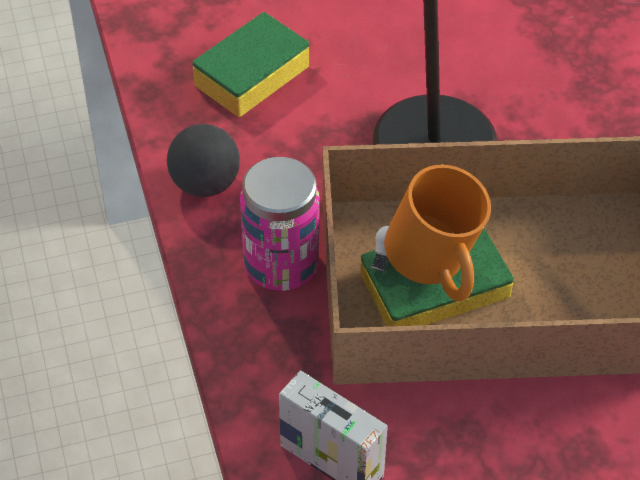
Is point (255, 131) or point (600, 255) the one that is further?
point (255, 131)

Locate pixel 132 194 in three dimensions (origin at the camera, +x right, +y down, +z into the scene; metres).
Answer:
(-0.263, -0.064, 2.088)

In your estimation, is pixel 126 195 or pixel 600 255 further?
pixel 126 195

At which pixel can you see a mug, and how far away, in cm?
(445,211), 126.8 cm

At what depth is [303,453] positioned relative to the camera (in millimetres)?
1190

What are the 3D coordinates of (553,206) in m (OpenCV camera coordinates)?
(0.214, -0.031, 1.363)

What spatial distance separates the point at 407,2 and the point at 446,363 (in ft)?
1.521

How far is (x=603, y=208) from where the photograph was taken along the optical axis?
1361 millimetres

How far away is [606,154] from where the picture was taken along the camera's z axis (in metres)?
1.329

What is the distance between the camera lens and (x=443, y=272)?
1230 millimetres

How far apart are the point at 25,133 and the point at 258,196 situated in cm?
108.7

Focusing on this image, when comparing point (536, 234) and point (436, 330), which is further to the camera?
point (536, 234)

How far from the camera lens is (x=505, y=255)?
132.7cm

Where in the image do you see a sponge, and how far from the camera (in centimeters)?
(251, 64), 143.1 centimeters

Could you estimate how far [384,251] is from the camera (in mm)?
1268

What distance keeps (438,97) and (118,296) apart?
84.1cm

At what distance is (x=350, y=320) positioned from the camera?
1.282 m

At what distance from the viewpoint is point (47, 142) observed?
2223 mm

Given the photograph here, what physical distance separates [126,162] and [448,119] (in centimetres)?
73.5
